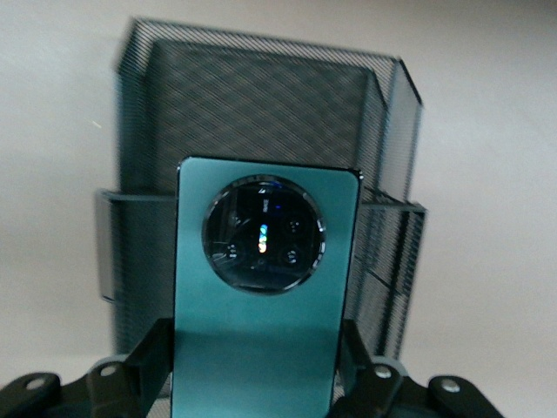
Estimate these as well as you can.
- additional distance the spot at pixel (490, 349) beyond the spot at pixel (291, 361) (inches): 15.3
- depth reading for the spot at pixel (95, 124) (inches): 13.9
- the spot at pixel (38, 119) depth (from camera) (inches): 13.5
